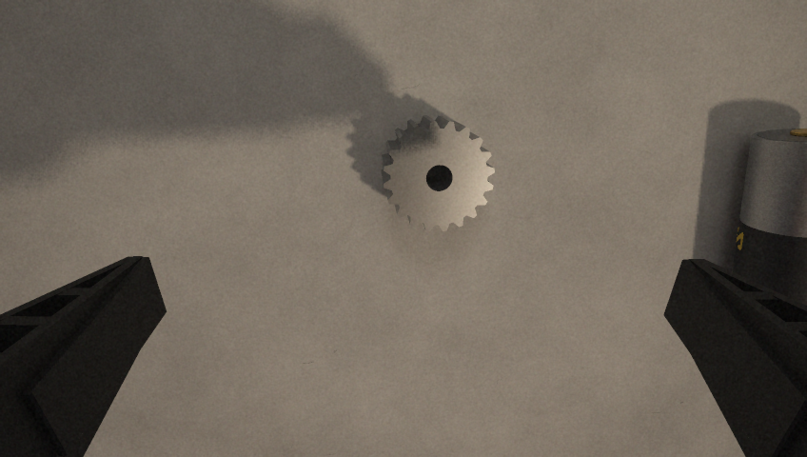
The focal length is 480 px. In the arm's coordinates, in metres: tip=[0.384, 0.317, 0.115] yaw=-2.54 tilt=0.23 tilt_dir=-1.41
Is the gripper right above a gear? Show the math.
Gear: pixel (444, 187)
Spot straight below the gripper: (392, 198)
Error right in the image: about 0.018 m
Error up in the image: about 0.003 m
Image right, in the arm's axes = (cos(yaw), sin(yaw)) = (cos(-2.54), sin(-2.54)) = (-0.824, -0.566)
Image up, in the arm's axes = (-sin(yaw), cos(yaw)) = (0.566, -0.824)
Move = error right * image right + error up * image up = 0.018 * (-0.824, -0.566) + 0.003 * (0.566, -0.824) = (-0.013, -0.013) m
New position = tip + move = (0.384, 0.317) + (-0.013, -0.013) = (0.371, 0.304) m
Length of the move = sqrt((-0.013)^2 + (-0.013)^2) = 0.018 m
Lined up (within 0.02 m)? 0.018 < 0.02, so yes
